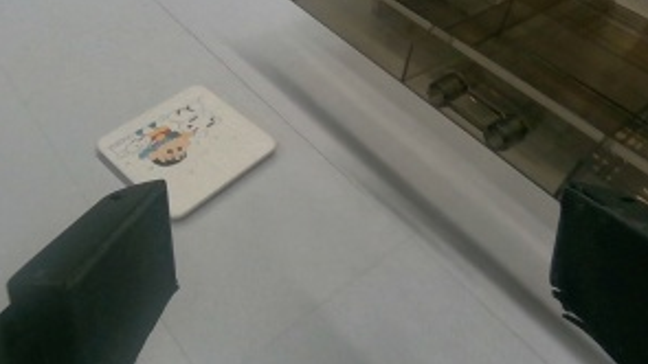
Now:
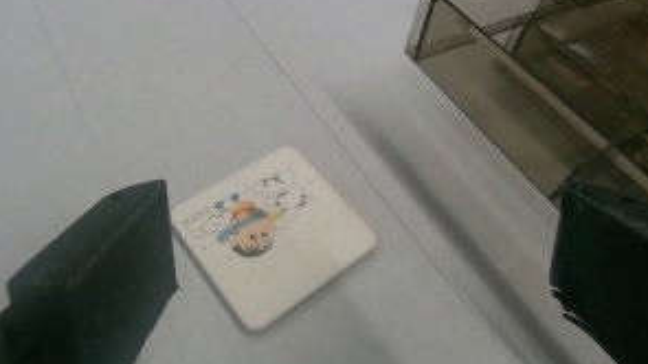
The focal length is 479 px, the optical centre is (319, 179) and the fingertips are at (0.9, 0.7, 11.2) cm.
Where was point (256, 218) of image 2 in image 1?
[172, 138]
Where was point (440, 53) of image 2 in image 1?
out of view
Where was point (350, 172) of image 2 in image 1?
[252, 99]
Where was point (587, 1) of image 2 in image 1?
out of view
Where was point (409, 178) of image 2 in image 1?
[302, 100]
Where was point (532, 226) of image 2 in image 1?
[408, 125]
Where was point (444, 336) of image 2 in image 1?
[337, 207]
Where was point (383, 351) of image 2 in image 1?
[286, 223]
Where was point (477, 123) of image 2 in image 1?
[362, 51]
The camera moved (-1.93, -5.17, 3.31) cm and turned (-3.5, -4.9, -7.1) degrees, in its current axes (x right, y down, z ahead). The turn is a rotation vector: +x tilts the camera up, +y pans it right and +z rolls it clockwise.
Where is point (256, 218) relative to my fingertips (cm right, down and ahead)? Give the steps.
Match in image 1: (172, 138)
Lens distortion: small
Corrected for the turn = (172, 138) rotated by (3.5, 4.9, 7.1) degrees = (223, 94)
Shift in y = 94 - 218 = -124 px
Pixels from centre = 94 - 179 = -85 px
Depth = (focal length * move down - pixels from centre * move ahead) / shift = (479 * (-5.17) - (-85) * 3.31) / (-124) = (-2476.43 - (-281.35)) / (-124) = -2195.08 / (-124) = 17.7 cm
Right of the camera = (x - centre x) * depth / focal length = (256 - 319) * 17.7 / 479 = -2.3 cm
Down from the camera = (y - centre y) * depth / focal length = (218 - 179) * 17.7 / 479 = 1.4 cm
Offset = (right, down, depth) - fingertips = (-2.3, 1.4, 17.7) - (0.9, 0.7, 11.2) = (-3.2, 0.7, 6.5) cm
Between the fingers? no
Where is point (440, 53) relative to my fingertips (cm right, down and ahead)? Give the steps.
Match in image 1: out of view, so can't triangulate
Depth ≈ 16.8 cm
Right of the camera = (x - centre x) * depth / focal length = (440 - 319) * 16.8 / 479 = 4.2 cm
Down from the camera = (y - centre y) * depth / focal length = (53 - 179) * 16.8 / 479 = -4.4 cm
Offset = (right, down, depth) - fingertips = (4.2, -4.4, 16.8) - (0.9, 0.7, 11.2) = (3.3, -5.1, 5.6) cm
Between the fingers? no
